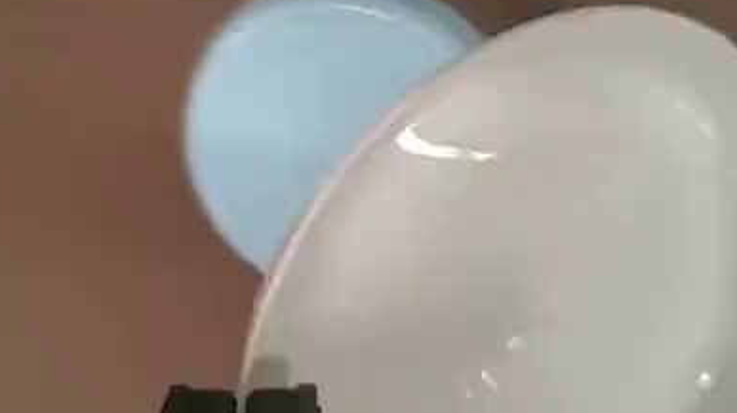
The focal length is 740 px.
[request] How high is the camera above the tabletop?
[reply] 14.3 inches
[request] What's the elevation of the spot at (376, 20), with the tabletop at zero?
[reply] 1.1 inches
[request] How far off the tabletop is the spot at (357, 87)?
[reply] 1.2 inches
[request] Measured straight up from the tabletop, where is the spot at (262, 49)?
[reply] 1.1 inches
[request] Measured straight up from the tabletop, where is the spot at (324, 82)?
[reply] 1.1 inches
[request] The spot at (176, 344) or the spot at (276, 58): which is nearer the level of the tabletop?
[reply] the spot at (176, 344)
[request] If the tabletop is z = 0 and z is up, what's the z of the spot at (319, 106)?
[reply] 1.2 inches
